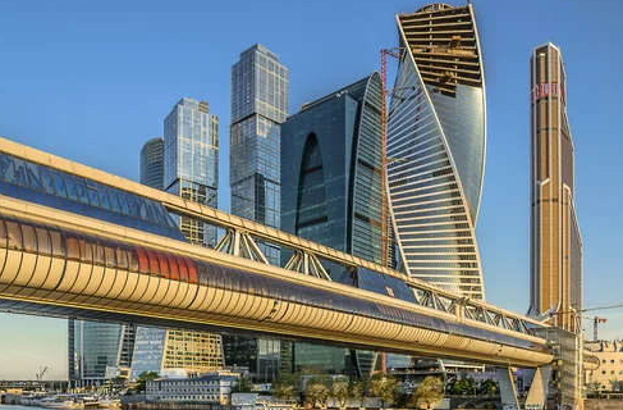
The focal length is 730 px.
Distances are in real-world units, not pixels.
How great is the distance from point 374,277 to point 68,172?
1533 inches

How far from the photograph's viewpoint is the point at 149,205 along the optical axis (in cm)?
4892

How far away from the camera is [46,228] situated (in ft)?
125

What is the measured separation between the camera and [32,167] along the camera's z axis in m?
41.3

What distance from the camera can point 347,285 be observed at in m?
69.7

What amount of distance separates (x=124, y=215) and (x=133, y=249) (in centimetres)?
379

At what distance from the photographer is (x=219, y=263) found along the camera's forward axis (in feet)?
165

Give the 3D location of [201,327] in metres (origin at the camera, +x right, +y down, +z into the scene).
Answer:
(-8.54, 9.49, 56.45)

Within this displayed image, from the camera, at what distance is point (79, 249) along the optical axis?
3930cm

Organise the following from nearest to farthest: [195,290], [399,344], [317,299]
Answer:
[195,290]
[317,299]
[399,344]

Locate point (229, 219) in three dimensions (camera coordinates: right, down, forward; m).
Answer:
(-6.26, 1.13, 55.77)

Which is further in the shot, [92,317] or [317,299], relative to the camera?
[317,299]

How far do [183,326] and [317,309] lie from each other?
11002mm

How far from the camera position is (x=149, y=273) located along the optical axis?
43.1 metres

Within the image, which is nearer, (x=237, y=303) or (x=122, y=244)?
(x=122, y=244)

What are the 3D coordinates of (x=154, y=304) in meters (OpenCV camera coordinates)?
(-9.72, 6.13, 45.02)

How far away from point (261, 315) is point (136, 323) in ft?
29.5

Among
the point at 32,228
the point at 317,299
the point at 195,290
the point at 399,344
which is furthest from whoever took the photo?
the point at 399,344

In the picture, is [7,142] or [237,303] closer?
[7,142]

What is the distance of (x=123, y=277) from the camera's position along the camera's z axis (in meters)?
41.5

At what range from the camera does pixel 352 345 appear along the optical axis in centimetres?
7527

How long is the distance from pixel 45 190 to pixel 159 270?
7.94 m

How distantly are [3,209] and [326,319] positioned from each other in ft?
99.0
